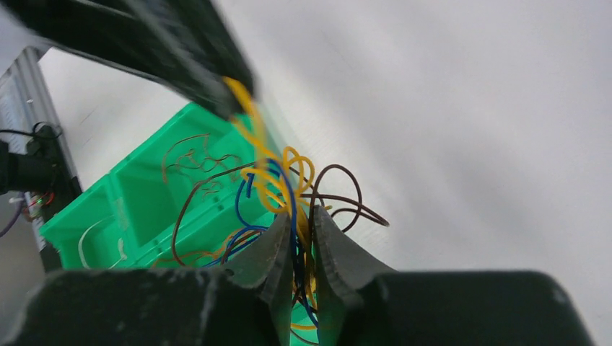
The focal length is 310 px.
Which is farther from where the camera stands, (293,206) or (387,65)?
(387,65)

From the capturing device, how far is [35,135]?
0.55 m

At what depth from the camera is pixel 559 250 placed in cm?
26.8

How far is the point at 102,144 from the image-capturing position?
509mm

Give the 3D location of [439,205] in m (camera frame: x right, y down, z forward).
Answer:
(0.132, 0.030, 0.308)

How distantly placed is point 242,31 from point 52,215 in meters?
0.44

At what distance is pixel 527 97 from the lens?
0.29 m

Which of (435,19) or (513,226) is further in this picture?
(435,19)

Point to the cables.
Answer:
(292,200)

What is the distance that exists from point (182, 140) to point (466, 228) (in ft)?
1.07

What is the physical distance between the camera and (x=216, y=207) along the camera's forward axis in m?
0.31

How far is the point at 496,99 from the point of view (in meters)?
0.30

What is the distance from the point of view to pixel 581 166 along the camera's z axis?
0.27m

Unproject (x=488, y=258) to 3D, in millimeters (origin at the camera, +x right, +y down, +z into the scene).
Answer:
(169, 77, 286)

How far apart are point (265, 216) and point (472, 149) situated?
0.764 ft

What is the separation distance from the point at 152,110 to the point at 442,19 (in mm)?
415

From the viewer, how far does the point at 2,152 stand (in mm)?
473

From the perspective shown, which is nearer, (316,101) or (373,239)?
(373,239)
